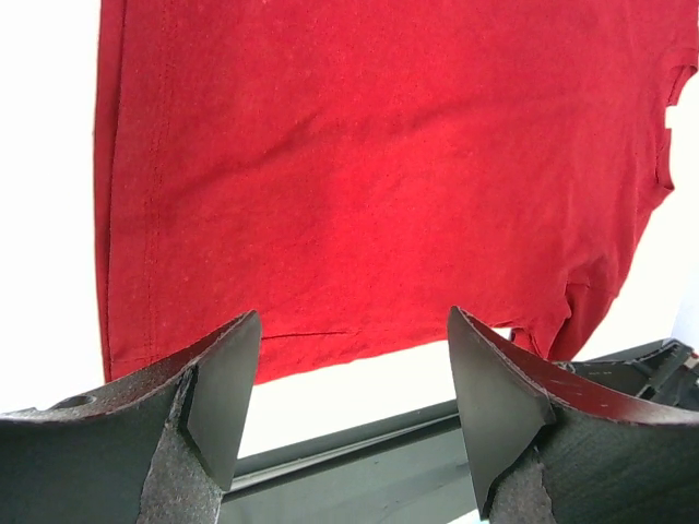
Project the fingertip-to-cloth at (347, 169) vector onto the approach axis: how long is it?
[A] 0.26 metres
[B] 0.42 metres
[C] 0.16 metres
[C] 0.16 metres
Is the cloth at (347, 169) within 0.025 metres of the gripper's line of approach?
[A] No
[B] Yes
[A] No
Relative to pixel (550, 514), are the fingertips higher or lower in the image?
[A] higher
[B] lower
[A] higher
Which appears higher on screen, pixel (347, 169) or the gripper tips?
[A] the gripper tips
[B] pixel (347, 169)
[B] pixel (347, 169)
